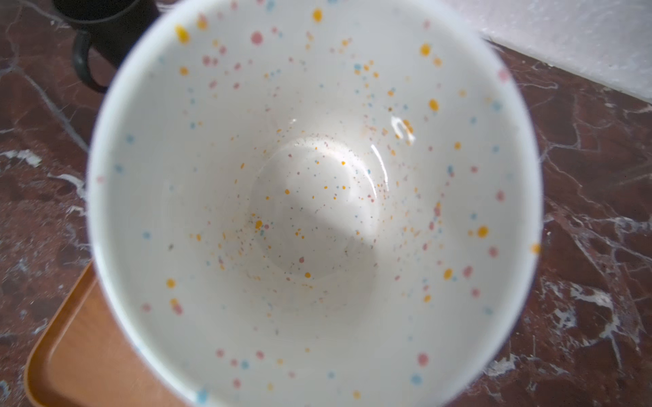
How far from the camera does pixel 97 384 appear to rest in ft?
0.731

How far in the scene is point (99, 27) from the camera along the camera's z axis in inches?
8.67

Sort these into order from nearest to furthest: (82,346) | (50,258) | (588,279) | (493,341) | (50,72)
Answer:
1. (493,341)
2. (82,346)
3. (50,258)
4. (588,279)
5. (50,72)

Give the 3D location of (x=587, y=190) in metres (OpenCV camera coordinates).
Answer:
(0.374, -0.019, 0.318)

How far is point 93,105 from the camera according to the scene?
0.313 m

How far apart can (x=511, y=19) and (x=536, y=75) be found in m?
0.101

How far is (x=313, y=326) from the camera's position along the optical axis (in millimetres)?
77

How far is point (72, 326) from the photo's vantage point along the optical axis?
9.27 inches

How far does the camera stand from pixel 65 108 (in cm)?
31.0

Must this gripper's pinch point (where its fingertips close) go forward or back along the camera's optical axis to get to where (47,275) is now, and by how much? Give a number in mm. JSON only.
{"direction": "forward", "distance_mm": 157}

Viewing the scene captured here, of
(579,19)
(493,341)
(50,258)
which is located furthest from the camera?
(579,19)

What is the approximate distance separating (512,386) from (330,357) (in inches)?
12.30

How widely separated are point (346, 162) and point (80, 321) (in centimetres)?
31.5

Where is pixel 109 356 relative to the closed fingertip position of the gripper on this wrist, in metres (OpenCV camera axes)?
(-0.207, 0.092, 0.135)

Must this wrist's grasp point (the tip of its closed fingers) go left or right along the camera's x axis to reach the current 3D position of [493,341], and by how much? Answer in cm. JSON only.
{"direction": "right", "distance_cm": 3.6}

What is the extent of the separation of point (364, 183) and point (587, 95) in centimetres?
49.7

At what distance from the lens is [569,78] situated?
37.4 cm

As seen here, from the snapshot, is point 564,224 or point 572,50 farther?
point 572,50

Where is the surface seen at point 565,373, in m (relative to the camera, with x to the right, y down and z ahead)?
(0.274, 0.173, 0.253)

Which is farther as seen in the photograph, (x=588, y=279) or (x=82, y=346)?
(x=588, y=279)

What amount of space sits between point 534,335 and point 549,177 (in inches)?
7.88

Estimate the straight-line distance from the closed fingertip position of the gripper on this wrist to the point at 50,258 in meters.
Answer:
0.337

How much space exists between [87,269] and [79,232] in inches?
2.13

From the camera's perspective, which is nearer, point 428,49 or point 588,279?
point 428,49

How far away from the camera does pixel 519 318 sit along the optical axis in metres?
0.266

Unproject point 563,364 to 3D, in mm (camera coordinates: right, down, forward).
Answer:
(274, 166, 255)

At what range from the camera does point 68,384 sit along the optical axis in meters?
0.222
